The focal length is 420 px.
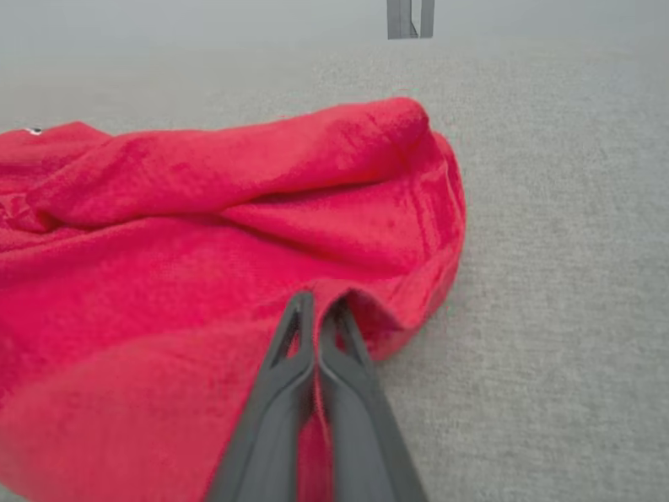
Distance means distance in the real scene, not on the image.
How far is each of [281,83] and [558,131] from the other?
0.186 meters

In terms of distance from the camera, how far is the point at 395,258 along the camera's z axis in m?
0.155

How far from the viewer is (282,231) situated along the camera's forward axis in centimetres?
16.8

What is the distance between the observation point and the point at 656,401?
0.397ft

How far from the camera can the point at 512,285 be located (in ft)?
0.498

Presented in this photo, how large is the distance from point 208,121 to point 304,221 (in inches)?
5.58

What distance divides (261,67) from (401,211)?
0.749ft

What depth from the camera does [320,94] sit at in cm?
27.9

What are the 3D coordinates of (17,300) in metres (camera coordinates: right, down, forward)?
(-0.135, 0.021, 0.167)

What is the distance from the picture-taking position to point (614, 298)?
0.145 m

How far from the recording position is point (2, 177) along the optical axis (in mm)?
208

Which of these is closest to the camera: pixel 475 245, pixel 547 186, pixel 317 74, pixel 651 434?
pixel 651 434

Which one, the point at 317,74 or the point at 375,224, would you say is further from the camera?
the point at 317,74

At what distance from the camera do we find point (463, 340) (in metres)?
0.139

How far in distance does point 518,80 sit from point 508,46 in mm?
68

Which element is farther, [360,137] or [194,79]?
[194,79]

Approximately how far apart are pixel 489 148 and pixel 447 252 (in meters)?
0.088

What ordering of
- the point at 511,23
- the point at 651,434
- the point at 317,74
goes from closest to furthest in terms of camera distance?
the point at 651,434 < the point at 317,74 < the point at 511,23

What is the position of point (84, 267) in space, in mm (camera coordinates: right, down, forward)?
(-109, 7, 175)

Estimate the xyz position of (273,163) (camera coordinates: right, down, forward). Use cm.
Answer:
(-2.6, -3.6, 17.3)

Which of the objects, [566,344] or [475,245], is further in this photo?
[475,245]

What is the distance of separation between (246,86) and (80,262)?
190 millimetres

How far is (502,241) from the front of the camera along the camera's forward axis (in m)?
0.166
